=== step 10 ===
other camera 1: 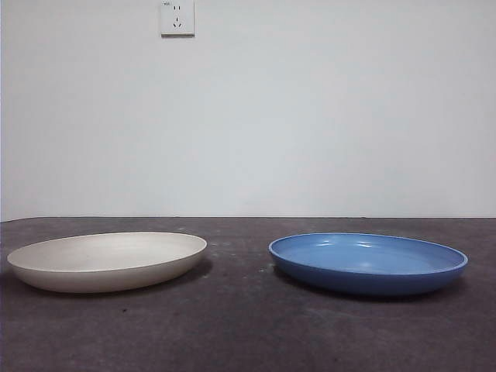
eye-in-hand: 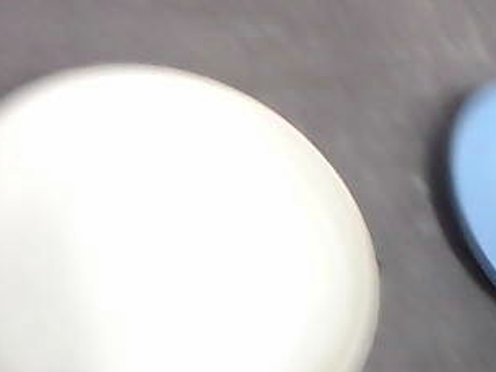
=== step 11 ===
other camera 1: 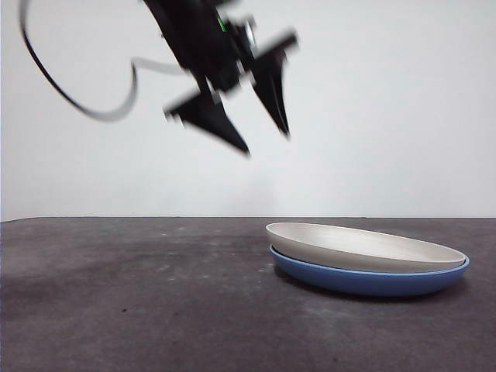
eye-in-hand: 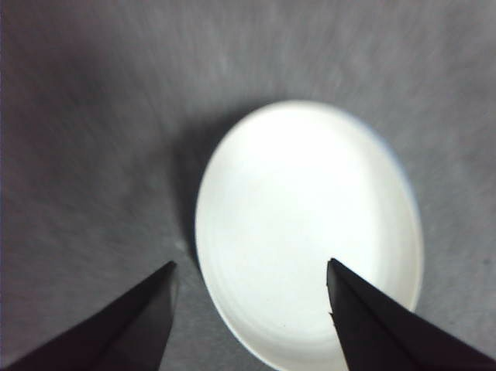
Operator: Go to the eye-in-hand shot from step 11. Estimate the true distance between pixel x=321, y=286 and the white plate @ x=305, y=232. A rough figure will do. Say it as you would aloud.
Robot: two inches
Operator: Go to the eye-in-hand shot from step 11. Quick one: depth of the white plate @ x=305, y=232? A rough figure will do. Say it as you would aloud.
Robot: twelve inches
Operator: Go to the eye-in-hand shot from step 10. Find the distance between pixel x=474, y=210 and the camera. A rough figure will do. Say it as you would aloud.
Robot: seventeen inches
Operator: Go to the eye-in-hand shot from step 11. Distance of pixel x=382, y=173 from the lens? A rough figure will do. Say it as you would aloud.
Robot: thirteen inches
